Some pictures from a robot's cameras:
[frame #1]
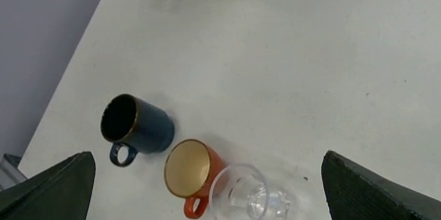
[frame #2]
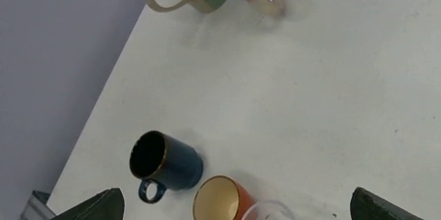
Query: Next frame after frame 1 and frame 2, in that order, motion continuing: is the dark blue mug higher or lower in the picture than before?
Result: Lower.
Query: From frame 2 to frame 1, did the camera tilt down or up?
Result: Down.
